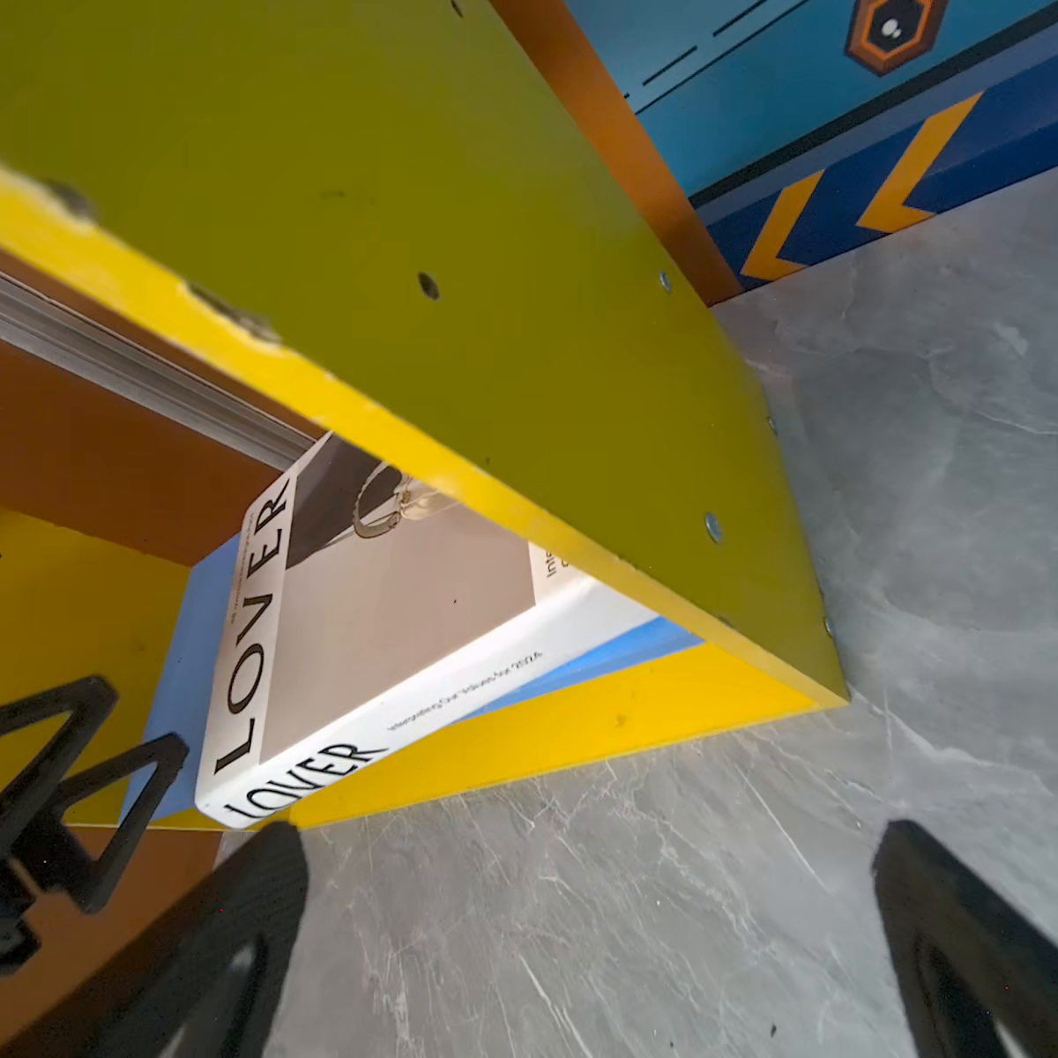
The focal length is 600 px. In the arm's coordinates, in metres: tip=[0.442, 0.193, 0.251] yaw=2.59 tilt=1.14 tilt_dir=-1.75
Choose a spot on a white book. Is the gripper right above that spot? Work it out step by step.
White book: at (398, 614)
Spot straight below the gripper: (920, 875)
Gap right in the picture ≈ -0.128 m
Gap up in the picture ≈ 0.083 m
Picture right, in the arm's axes = (cos(yaw), sin(yaw)) = (cos(2.59), sin(2.59)) = (-0.852, 0.524)
Picture up, in the arm's axes = (-sin(yaw), cos(yaw)) = (-0.524, -0.852)
Move = gap right · picture right + gap up · picture up = -0.128 · (-0.852, 0.524) + 0.083 · (-0.524, -0.852) = (0.066, -0.138) m
Goal = tip + move = (0.442, 0.193) + (0.066, -0.138) = (0.508, 0.055) m
Length of the move = √(0.066² + (-0.138)²) = 0.153 m
Lined up (within 0.02 m)? 0.153 ≥ 0.02, so no
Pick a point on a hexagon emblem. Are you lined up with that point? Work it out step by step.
Hexagon emblem: at (897, 46)
Spot straight below the gripper: (920, 875)
Gap right in the picture ≈ 0.106 m, after correcting for the viewing angle (in raw pixels, the point is left of the landing spot)
Gap up in the picture ≈ 0.343 m
Picture right, in the arm's axes = (cos(yaw), sin(yaw)) = (cos(2.59), sin(2.59)) = (-0.852, 0.524)
Picture up, in the arm's axes = (-sin(yaw), cos(yaw)) = (-0.524, -0.852)
Move = gap right · picture right + gap up · picture up = 0.106 · (-0.852, 0.524) + 0.343 · (-0.524, -0.852) = (-0.270, -0.237) m
Goal = tip + move = (0.442, 0.193) + (-0.270, -0.237) = (0.172, -0.044) m
Length of the move = √((-0.270)² + (-0.237)²) = 0.359 m
Lined up (within 0.02 m)? 0.359 ≥ 0.02, so no
